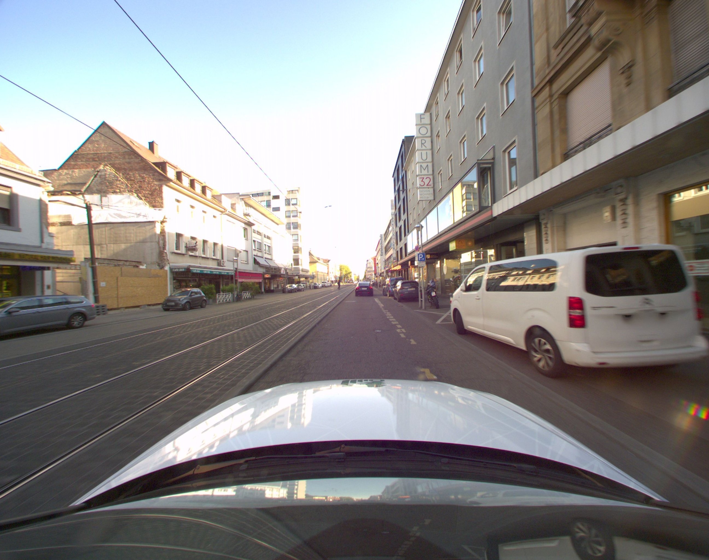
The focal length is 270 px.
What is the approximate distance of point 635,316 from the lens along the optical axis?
350 cm

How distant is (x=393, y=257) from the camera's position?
49.9m

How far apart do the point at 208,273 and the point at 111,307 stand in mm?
8618

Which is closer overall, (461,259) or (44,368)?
(44,368)

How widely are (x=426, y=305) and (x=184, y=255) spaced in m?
22.5

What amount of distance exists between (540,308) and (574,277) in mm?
659

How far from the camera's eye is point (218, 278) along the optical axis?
99.0ft

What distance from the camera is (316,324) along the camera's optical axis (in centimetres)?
930

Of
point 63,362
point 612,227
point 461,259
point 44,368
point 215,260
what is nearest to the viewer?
point 44,368

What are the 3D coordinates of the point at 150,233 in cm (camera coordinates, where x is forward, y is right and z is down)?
(2201, -1730, -365)

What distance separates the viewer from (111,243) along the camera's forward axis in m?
22.1

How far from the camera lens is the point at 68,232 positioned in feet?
72.6

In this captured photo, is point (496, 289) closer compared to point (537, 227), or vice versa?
point (496, 289)

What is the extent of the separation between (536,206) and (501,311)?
5.11 m

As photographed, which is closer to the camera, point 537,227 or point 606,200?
point 606,200

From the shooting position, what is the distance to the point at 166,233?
886 inches

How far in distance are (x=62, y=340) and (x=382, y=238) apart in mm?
69587

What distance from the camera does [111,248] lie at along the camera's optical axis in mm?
22079

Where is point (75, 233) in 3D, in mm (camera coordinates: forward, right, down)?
(22177, -23735, -3714)

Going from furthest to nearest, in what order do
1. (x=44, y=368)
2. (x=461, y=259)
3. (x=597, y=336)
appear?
(x=461, y=259) > (x=44, y=368) > (x=597, y=336)

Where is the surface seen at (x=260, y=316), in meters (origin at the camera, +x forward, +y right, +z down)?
(12.13, -4.53, 1.71)

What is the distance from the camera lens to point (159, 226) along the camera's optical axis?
22.4 metres

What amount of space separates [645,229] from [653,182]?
39.3 inches
